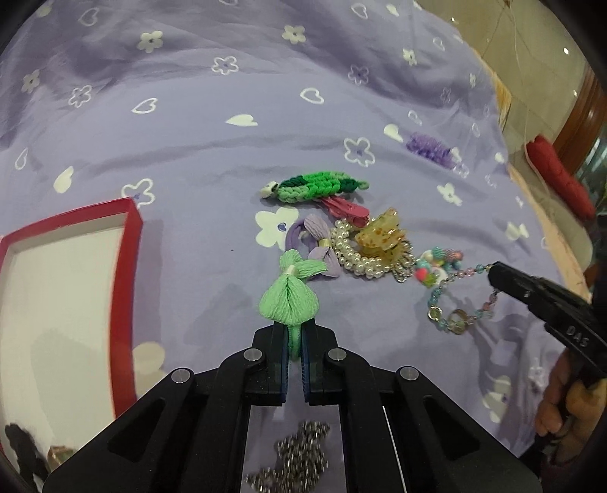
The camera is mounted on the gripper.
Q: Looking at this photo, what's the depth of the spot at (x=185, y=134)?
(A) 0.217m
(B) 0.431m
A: A
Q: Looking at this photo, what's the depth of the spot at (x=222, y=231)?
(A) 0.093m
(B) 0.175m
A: B
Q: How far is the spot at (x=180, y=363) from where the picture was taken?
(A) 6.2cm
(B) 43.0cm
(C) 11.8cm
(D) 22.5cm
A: C
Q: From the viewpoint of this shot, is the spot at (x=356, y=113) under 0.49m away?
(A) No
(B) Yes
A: B
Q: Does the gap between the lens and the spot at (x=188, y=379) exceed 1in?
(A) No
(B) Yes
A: B
